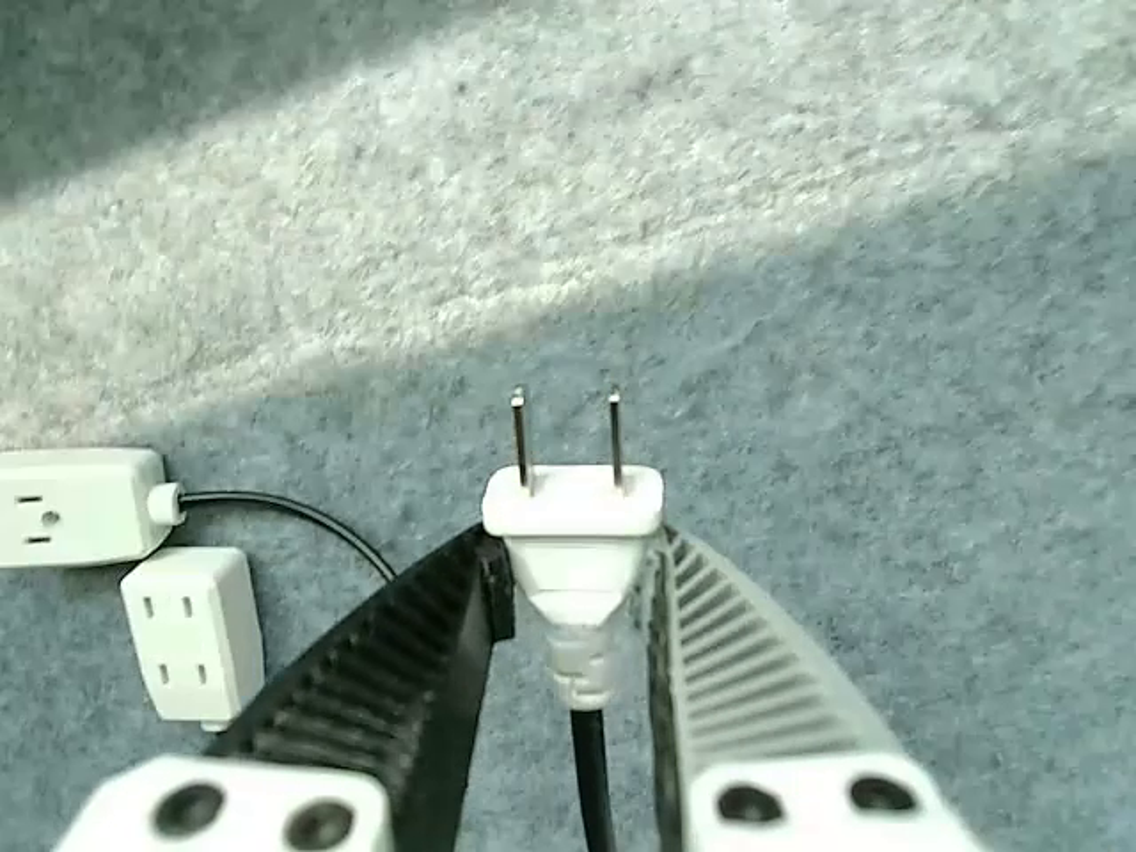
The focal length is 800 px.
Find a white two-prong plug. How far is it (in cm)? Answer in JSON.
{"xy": [572, 522], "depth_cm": 12.1}
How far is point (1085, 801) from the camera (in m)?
0.241
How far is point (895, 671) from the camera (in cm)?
23.5
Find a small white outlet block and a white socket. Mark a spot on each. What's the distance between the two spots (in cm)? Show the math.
Small white outlet block: at (180, 629), depth ≈ 23.5 cm
White socket: at (71, 506), depth ≈ 22.4 cm
Difference in the image plane ≈ 4.5 cm
Depth difference = 23.5 - 22.4 = 1.1 cm
Straight-line distance = sqrt(difference in the image plane^2 + depth difference^2) = sqrt(4.5^2 + 1.1^2) = 4.6 cm
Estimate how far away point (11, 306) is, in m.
0.229
